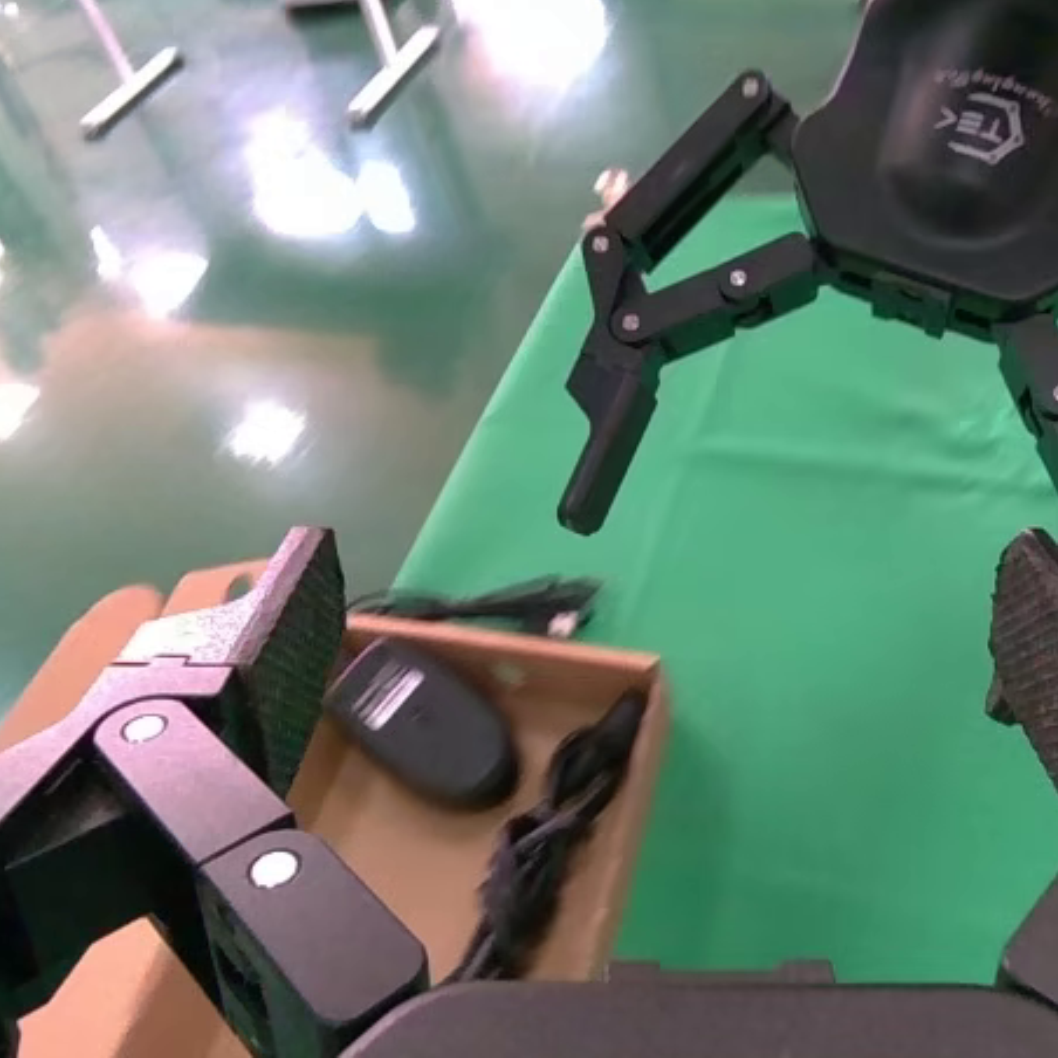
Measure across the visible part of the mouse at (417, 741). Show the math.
Physical size ≈ 5.9 cm
Edges: (391, 776), (465, 682)
Apparent size = √((465 - 391)² + (776 - 682)²) = 120 px
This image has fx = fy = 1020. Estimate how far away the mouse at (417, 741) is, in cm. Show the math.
Distance = focal length · physical size / apparent size = 1020 · 5.9 / 120 = 50.1 cm
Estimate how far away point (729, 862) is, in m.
0.470
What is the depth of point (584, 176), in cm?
231.4
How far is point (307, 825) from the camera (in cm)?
51.6
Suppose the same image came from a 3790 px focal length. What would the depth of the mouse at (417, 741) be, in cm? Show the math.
Distance = focal length · physical size / apparent size = 3790 · 5.9 / 120 = 186.3 cm
